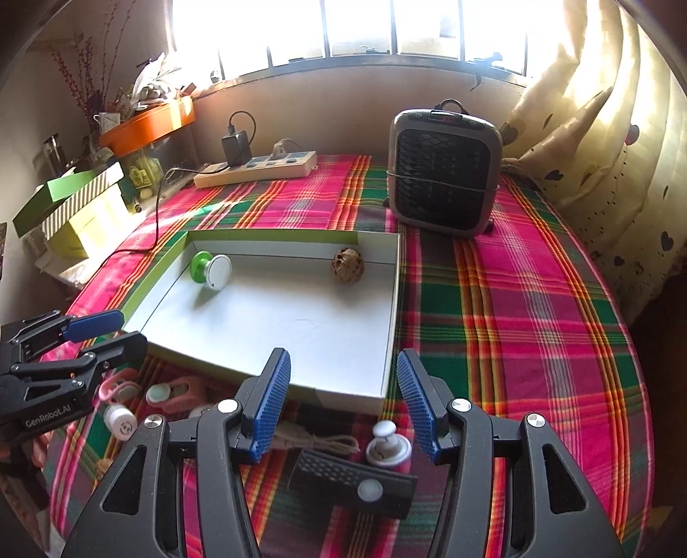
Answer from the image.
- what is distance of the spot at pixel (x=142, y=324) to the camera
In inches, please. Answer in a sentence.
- The z-distance from the camera to the spot at pixel (x=142, y=324) is 8.4 in.
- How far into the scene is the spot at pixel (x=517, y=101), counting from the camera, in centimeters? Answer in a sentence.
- Measured from the camera, the spot at pixel (x=517, y=101) is 34.1 cm away.
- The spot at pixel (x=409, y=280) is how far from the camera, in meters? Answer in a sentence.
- The distance between the lens and the spot at pixel (x=409, y=280) is 0.237 m.
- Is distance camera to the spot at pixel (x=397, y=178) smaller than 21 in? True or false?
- true
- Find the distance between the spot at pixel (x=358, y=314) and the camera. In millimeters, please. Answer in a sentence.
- From the lens, the spot at pixel (x=358, y=314) is about 212 mm away.
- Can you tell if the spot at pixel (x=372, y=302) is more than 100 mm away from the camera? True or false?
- true
